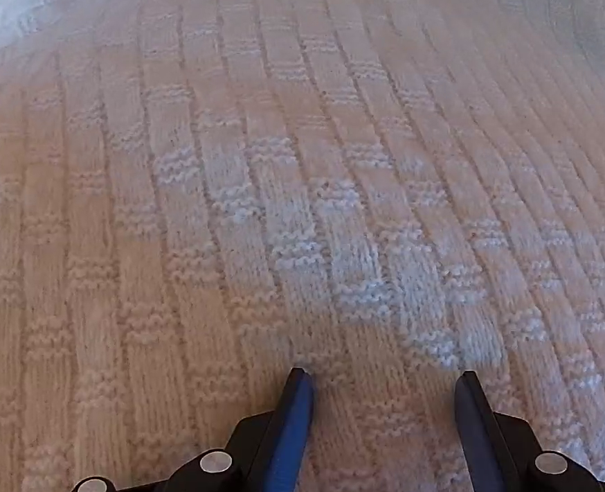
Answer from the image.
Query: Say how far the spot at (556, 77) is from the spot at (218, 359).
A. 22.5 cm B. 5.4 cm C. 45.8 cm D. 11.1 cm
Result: A
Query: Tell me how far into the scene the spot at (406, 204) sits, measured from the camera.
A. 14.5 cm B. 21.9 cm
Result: A
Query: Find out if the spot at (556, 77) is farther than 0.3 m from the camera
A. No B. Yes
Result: A
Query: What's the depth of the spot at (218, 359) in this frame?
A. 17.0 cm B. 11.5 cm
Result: B
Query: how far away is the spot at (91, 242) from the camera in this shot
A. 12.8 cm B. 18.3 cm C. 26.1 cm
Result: A
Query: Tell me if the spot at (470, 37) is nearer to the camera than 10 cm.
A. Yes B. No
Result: B
